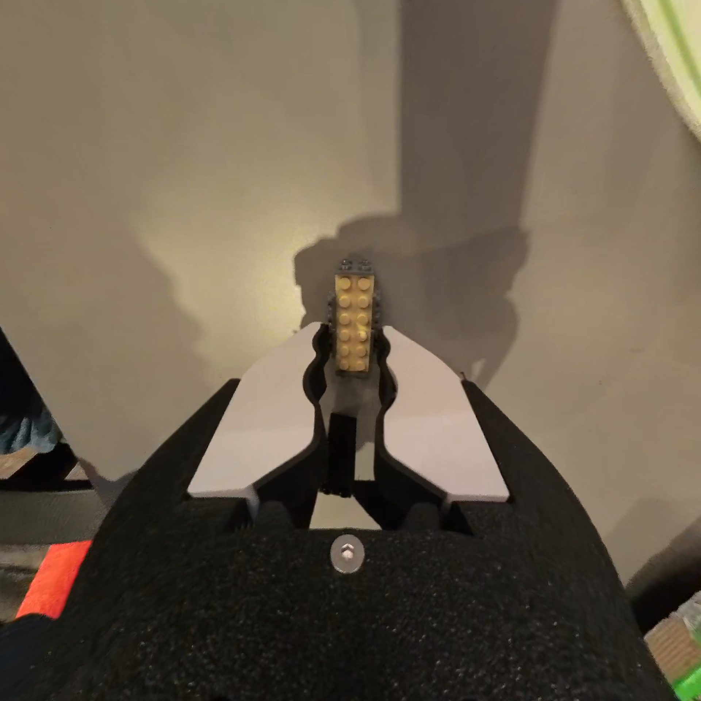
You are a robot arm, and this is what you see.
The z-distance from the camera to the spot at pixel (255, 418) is eight centimetres.
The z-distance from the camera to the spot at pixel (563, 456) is nineteen centimetres.
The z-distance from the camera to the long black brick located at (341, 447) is sixteen centimetres.
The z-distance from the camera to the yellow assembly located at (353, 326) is thirteen centimetres.
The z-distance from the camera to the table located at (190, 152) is twelve centimetres.
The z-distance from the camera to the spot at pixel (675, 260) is thirteen centimetres.
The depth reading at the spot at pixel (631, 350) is fifteen centimetres.
